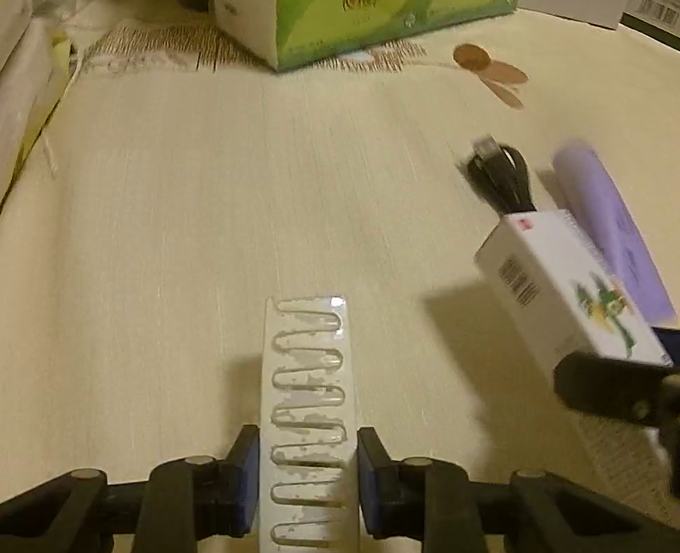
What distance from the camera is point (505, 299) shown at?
18.4cm

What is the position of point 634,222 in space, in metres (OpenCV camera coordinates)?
(0.164, -0.032, 0.255)

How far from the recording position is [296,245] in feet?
0.797

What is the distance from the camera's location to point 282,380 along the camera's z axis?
0.146m

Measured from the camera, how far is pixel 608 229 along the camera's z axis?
9.77 inches

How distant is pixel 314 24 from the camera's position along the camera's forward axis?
12.28 inches

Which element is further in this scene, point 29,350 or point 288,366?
point 29,350

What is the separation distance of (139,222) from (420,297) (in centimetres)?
14.1

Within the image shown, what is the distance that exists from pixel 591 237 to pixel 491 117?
11.2 centimetres

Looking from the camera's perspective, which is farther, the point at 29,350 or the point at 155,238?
the point at 155,238

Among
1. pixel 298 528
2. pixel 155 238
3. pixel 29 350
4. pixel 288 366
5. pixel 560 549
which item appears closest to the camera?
pixel 560 549

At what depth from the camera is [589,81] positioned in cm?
37.6

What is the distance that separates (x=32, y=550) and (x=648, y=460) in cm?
16.2

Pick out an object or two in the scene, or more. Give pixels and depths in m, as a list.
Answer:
- clip card [307,426]: 0.139 m

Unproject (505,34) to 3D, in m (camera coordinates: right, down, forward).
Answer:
(0.145, -0.211, 0.402)

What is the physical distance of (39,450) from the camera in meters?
0.172

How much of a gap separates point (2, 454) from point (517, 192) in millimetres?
272

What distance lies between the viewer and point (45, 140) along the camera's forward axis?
0.280m
